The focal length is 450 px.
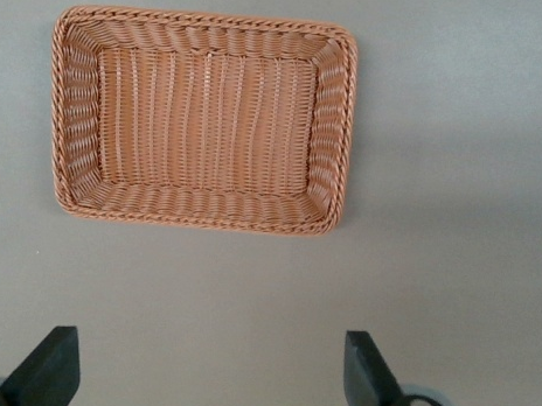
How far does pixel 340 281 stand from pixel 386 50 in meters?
0.31

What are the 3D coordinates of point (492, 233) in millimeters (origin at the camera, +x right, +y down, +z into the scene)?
(293, 41, 622)

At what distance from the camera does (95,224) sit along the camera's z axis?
1.949ft

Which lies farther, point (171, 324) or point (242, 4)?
point (171, 324)

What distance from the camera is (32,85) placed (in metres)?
0.55

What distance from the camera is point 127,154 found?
576 mm

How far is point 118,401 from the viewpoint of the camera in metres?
0.65

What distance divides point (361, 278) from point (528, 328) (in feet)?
0.80

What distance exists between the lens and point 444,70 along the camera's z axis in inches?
22.55

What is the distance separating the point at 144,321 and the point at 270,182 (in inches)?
10.34

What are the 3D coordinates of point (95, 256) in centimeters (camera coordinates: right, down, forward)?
(-23.9, 7.2, 60.3)

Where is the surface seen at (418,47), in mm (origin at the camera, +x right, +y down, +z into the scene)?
(183, -194, 565)

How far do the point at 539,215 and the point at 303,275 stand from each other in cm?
32.1

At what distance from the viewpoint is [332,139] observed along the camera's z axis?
1.758 feet

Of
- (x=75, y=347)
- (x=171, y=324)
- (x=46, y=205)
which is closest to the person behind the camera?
(x=75, y=347)

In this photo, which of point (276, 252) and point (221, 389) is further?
point (221, 389)

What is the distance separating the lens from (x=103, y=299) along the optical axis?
617 millimetres

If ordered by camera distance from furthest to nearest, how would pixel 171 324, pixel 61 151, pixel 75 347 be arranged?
1. pixel 171 324
2. pixel 61 151
3. pixel 75 347

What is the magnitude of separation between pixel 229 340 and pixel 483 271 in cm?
35.8

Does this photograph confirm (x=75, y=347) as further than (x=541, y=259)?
No

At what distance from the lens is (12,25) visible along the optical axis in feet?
1.75

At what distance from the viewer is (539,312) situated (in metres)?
0.65

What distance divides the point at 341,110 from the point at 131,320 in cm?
40.0
